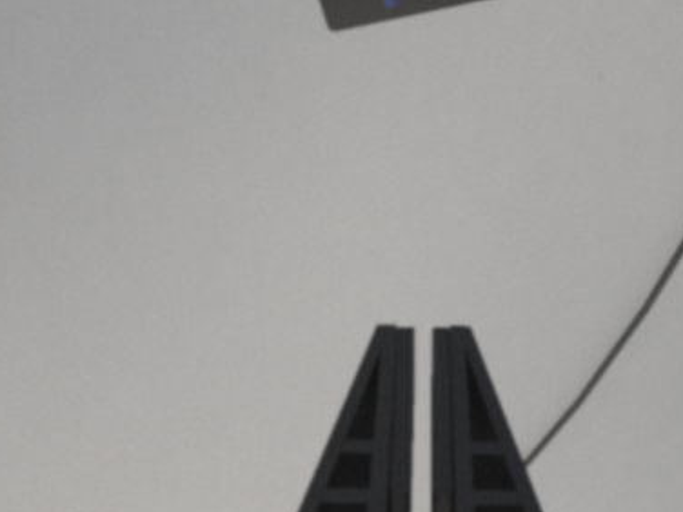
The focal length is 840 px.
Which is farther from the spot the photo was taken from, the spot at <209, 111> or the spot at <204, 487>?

spot at <204, 487>

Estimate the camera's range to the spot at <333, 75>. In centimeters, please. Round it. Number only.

40

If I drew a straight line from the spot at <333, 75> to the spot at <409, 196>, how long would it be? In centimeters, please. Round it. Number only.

7

